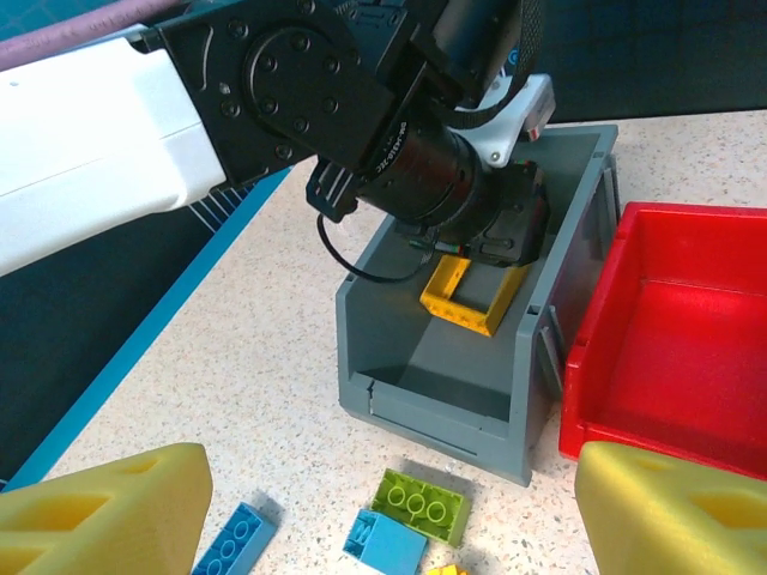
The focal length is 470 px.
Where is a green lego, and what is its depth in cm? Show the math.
Pixel: (420, 503)
Edge pixels: (379, 487), (465, 524)
Apparent size = sqrt((465 - 379)^2 + (524 - 487)^2) = 94 px
True size ≈ 6.6 cm
Depth = focal length * true size / apparent size = 470 * 6.6 / 94 = 33.0 cm
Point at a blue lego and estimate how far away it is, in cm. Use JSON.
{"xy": [386, 544], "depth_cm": 30.7}
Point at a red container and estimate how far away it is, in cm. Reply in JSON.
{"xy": [671, 347], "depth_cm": 33.7}
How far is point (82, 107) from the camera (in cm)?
14.3
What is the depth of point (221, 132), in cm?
16.3
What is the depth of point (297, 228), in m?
0.650
